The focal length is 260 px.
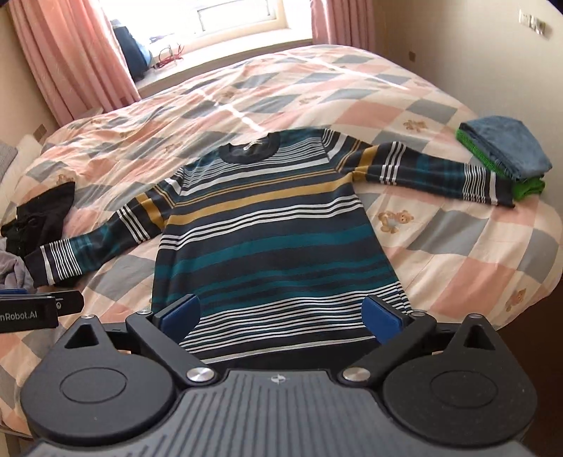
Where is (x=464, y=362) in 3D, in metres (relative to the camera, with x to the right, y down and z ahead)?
(0.051, 0.034, 0.054)

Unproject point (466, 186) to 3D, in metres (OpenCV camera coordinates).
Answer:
(0.443, -0.128, 0.509)

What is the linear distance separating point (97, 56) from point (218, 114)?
1.338 m

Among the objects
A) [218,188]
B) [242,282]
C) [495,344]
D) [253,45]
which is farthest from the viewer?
[253,45]

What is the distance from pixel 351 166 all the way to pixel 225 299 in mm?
408

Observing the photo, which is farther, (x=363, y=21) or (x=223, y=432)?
(x=363, y=21)

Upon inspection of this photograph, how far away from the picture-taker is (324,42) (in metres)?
1.592

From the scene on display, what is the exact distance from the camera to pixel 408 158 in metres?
0.577

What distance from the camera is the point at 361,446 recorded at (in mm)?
36

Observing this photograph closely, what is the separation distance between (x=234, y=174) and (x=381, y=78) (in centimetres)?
73.7

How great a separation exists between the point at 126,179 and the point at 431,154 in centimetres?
91.7

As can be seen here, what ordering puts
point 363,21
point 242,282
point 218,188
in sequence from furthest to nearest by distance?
point 363,21
point 218,188
point 242,282

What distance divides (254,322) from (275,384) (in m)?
0.370

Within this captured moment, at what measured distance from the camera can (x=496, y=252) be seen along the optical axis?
0.406 meters

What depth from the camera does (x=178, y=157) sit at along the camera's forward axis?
755 mm

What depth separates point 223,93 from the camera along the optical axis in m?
0.969

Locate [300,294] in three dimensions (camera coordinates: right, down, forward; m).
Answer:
(0.031, 0.089, 0.422)

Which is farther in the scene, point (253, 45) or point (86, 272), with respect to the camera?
point (253, 45)

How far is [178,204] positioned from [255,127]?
35.6 cm

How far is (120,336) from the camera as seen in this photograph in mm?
78

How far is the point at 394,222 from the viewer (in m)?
0.487

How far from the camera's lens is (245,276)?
0.456 m
